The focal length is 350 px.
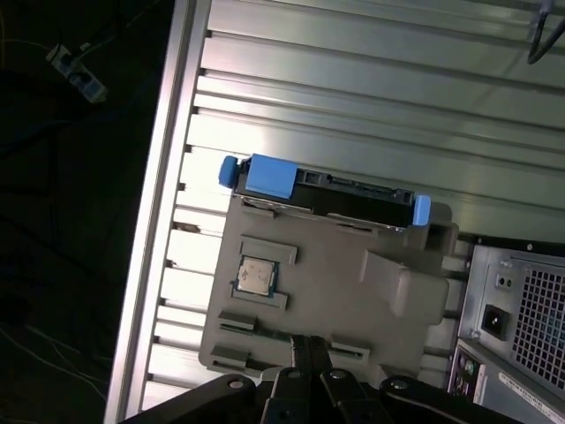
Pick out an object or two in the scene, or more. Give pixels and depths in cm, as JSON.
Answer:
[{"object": "disk", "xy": [329, 191], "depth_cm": 19.8}, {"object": "grey fixture plate", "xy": [336, 282], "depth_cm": 34.6}, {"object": "processor chip", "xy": [256, 275], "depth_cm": 33.9}]

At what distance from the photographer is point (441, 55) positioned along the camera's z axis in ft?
1.143

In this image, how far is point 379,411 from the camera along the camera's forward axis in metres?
0.088

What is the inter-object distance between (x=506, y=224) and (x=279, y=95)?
26.3cm

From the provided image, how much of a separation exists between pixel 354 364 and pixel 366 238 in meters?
0.125

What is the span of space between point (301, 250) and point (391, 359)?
0.464 ft

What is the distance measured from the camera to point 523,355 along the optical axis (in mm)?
266

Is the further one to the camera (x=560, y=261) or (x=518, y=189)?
(x=518, y=189)

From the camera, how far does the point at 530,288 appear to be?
0.899 ft

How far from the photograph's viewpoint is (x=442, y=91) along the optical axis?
0.349 meters

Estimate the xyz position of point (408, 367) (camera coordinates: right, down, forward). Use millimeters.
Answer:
(125, 150, 345)

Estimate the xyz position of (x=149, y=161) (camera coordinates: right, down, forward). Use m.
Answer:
(-0.135, -0.057, 0.355)

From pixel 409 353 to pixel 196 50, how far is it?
1.227 ft

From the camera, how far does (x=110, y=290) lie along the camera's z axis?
1181 millimetres

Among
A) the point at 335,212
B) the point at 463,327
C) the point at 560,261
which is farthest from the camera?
the point at 463,327

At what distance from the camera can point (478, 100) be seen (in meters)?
0.348

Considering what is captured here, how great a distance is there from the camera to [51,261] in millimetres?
1189

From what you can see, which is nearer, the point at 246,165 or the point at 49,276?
the point at 246,165
